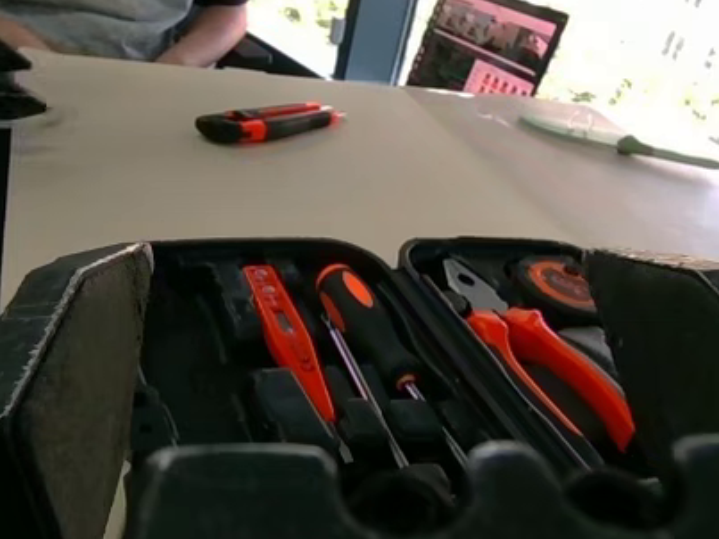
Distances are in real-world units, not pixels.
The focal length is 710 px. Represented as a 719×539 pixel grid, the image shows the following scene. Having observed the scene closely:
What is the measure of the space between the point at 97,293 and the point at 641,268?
0.066 metres

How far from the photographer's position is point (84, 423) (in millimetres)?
70

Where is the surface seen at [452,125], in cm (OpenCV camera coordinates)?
(9.5, -15.0, 73.3)

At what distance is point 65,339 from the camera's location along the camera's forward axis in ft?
0.220

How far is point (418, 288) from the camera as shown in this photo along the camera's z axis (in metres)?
0.355

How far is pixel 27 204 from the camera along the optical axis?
0.393 metres

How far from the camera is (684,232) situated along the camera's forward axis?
0.610 m

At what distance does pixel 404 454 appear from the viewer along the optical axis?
267 millimetres

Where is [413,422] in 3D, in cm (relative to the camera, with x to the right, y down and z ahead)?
(2.0, 5.9, 27.6)

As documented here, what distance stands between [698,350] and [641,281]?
0.049 feet

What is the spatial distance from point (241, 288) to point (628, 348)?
0.256m

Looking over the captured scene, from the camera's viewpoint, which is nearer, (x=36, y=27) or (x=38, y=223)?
(x=38, y=223)

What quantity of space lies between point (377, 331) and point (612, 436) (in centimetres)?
11.0

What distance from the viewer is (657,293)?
85mm

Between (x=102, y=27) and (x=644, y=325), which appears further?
(x=102, y=27)

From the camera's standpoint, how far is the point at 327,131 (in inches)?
24.91

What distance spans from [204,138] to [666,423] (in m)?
0.505

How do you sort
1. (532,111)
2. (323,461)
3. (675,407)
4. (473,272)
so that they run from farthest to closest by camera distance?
1. (532,111)
2. (473,272)
3. (675,407)
4. (323,461)

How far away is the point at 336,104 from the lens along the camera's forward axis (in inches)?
27.86

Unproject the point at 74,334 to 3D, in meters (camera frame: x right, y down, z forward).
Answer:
(-0.029, 0.006, 0.069)

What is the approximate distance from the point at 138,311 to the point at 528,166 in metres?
0.617

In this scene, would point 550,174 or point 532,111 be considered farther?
point 532,111

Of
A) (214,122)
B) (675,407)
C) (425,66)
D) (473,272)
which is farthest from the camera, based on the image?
(425,66)
